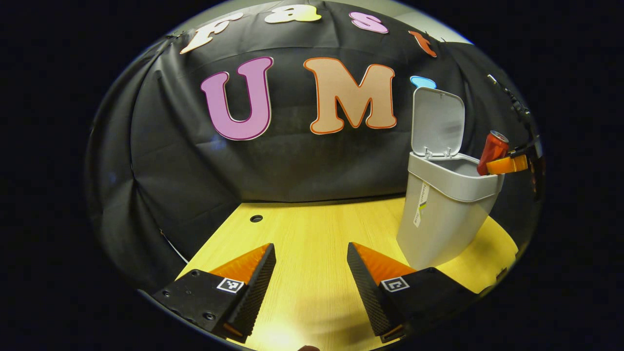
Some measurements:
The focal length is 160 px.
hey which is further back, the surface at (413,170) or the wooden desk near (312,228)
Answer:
wooden desk near (312,228)
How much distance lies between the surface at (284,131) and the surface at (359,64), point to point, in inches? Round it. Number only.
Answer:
15
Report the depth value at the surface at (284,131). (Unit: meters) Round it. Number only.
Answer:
0.46
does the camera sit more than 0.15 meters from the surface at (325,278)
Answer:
yes
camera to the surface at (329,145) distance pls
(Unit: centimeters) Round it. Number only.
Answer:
49
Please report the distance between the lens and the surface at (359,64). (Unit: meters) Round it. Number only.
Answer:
0.38
